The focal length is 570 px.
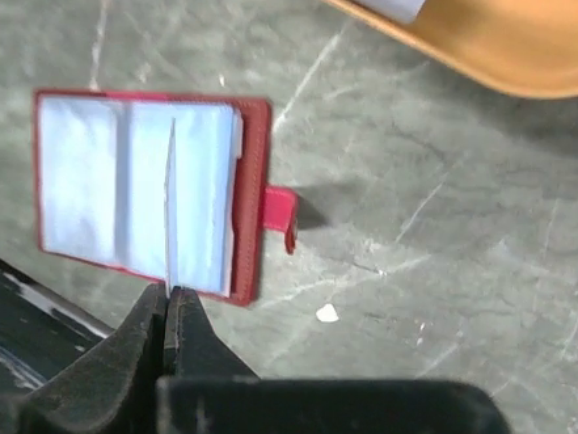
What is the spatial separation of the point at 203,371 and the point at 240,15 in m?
0.22

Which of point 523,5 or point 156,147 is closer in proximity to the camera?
point 523,5

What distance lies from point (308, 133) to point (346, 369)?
114 millimetres

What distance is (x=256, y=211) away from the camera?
0.28m

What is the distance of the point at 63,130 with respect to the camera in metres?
0.32

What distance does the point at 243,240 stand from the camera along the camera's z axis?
28.5cm

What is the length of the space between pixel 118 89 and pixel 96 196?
0.203 ft

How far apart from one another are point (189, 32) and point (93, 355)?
229 mm

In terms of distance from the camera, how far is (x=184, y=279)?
11.81 inches

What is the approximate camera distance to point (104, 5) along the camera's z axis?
0.30 m

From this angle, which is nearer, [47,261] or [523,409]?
[523,409]

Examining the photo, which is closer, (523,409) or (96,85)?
(523,409)

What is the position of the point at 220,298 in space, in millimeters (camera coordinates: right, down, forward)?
(-37, 43, 297)

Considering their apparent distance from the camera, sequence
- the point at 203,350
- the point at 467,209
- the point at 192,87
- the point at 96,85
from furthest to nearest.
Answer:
1. the point at 96,85
2. the point at 192,87
3. the point at 467,209
4. the point at 203,350

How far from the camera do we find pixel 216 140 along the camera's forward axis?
27.9 centimetres

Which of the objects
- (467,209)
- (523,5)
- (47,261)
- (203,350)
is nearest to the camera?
(203,350)

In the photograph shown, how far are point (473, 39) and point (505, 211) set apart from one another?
0.07 metres

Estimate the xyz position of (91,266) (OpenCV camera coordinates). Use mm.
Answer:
(-123, 31, 339)

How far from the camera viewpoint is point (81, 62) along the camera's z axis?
1.043 ft

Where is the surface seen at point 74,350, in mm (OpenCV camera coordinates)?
(-142, 88, 357)

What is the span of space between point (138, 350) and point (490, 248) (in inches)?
7.33

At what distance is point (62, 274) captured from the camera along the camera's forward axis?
1.151 ft

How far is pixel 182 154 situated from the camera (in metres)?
0.29
